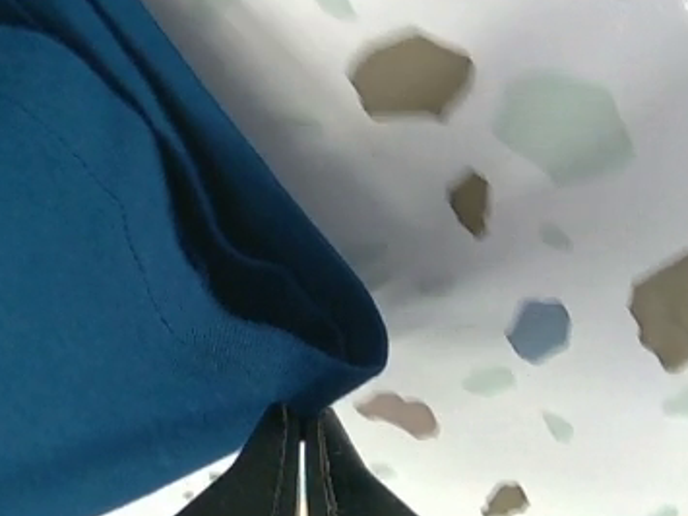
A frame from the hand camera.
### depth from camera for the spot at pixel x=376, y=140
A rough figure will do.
around 14 cm

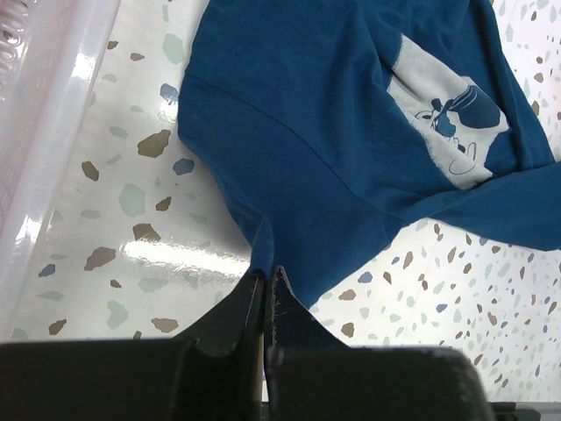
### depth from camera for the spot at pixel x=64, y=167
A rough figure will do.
around 13 cm

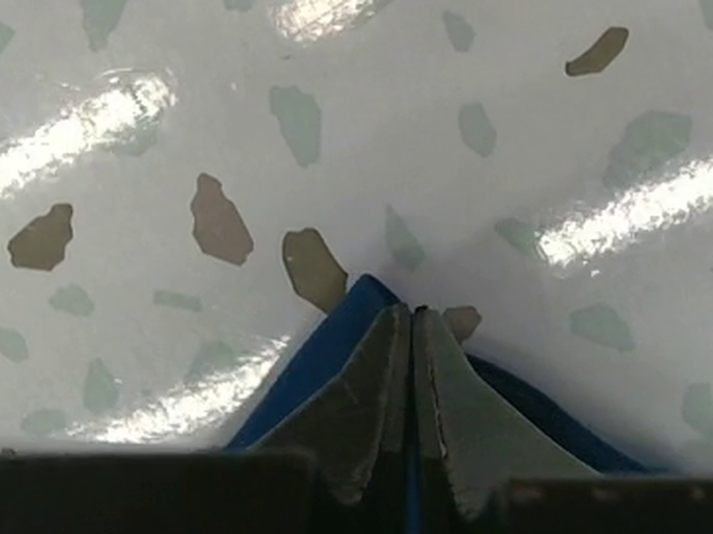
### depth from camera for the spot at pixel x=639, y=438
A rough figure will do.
around 18 cm

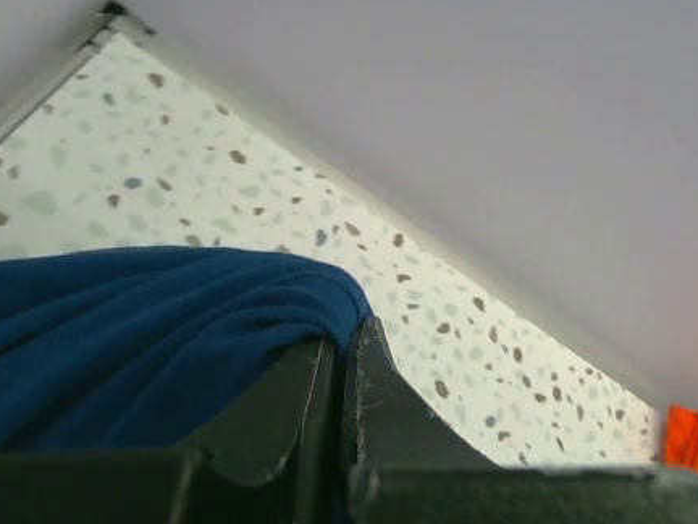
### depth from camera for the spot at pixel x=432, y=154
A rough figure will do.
around 67 cm

